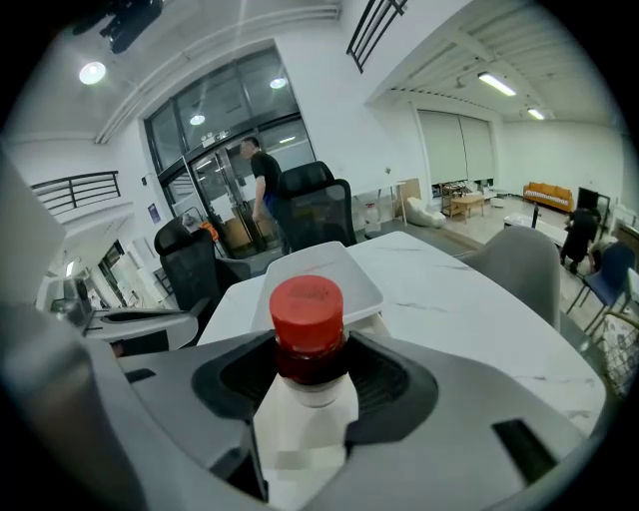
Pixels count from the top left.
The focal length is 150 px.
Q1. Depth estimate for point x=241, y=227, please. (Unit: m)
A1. 2.973 meters.

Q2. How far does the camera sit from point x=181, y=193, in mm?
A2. 2509 millimeters.

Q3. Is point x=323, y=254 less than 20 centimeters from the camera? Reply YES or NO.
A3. NO.

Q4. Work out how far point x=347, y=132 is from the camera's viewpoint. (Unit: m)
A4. 2.175 meters.

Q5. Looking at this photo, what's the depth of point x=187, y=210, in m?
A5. 2.656 meters.

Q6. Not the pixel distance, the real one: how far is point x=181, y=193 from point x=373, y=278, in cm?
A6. 407.3 centimeters.

